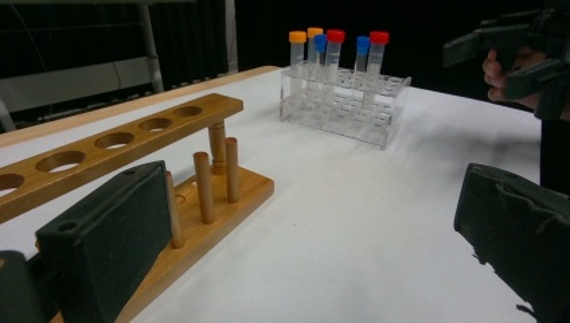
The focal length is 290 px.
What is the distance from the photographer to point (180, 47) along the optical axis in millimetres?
2299

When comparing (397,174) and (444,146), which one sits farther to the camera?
(444,146)

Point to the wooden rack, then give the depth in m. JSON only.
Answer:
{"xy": [135, 135], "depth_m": 0.187}

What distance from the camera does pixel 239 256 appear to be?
0.701ft

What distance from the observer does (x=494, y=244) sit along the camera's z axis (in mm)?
72

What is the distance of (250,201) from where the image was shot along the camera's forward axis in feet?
0.813

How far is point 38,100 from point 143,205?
70.59 inches

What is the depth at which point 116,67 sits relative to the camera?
1.586m

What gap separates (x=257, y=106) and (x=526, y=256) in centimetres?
43.3

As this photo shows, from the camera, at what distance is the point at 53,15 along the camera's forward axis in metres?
1.546

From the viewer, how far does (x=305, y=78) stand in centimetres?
37.9

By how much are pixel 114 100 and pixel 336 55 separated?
2172 millimetres

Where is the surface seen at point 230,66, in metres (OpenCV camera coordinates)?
(-0.528, -0.924, 2.827)

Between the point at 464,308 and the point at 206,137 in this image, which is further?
the point at 206,137

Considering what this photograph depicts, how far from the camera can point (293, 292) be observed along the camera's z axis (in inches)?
7.50

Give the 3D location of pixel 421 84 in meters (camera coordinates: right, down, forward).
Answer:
(0.453, -0.259, 0.966)

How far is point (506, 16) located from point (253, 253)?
374 mm

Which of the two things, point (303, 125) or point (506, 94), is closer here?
point (506, 94)
